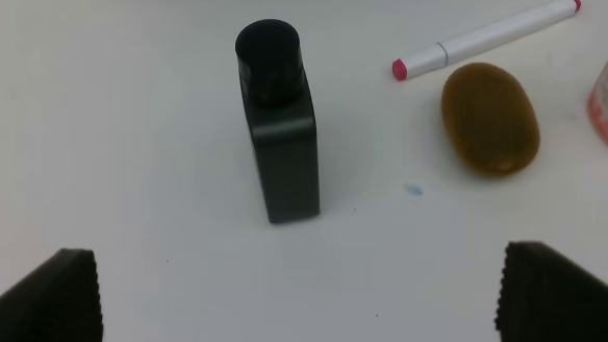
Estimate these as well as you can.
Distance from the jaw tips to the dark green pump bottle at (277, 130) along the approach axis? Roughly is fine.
Looks like 188 millimetres.

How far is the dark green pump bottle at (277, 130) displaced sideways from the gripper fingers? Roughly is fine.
Best guess: 4 millimetres left.

